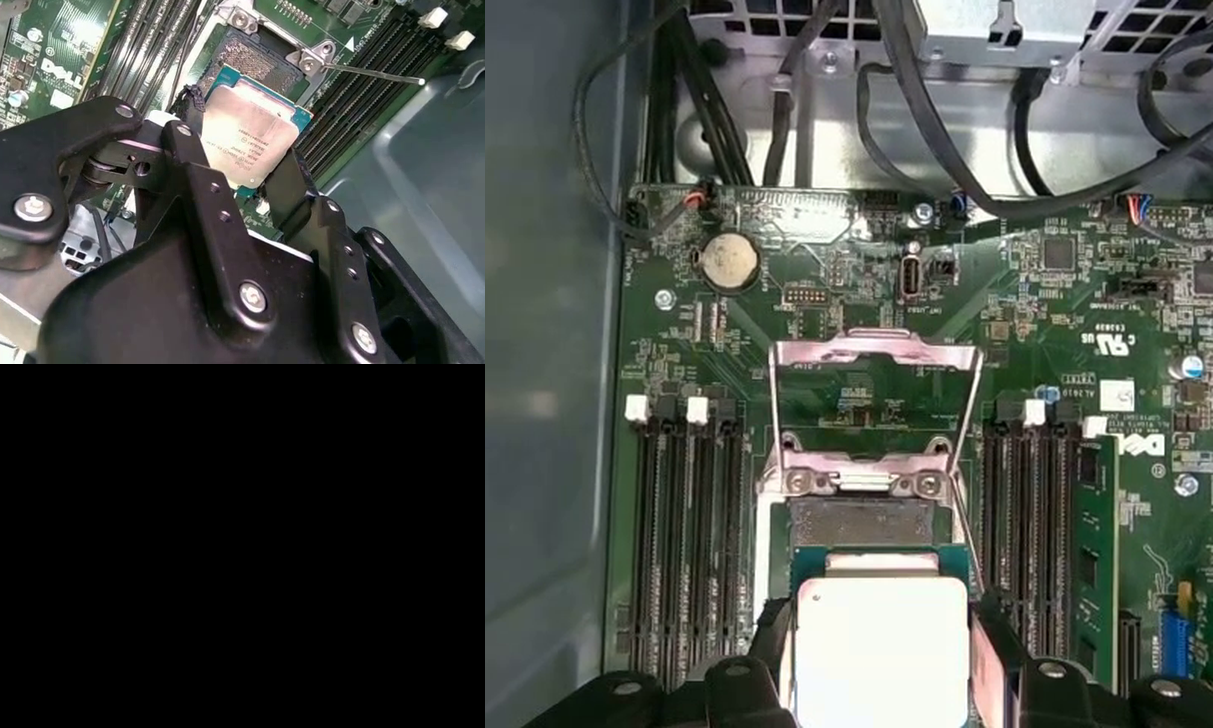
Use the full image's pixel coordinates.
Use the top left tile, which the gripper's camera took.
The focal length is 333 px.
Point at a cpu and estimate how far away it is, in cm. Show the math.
Pixel: (252, 133)
Endpoints: (205, 110), (283, 156)
Span in pixels = √((283 − 205)² + (156 − 110)²) = 91 px
True span ≈ 4.2 cm
Depth = focal length × true span / span in pixels = 333 × 4.2 / 91 = 15.4 cm
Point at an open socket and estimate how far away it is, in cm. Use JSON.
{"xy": [258, 55], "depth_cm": 19.2}
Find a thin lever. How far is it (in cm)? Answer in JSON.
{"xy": [376, 73], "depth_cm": 14.7}
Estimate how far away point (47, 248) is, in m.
0.062
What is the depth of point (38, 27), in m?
0.192
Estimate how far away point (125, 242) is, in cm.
30.4
